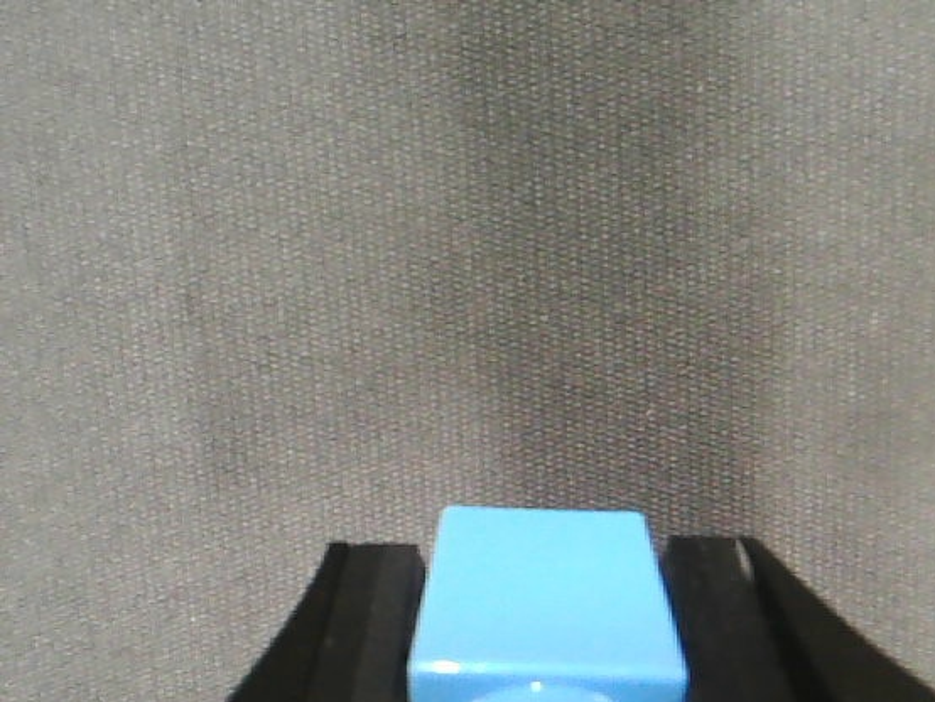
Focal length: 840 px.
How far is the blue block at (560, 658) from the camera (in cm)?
8.3
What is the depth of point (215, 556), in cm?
20.6
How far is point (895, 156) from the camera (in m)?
0.19
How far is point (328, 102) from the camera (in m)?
0.19
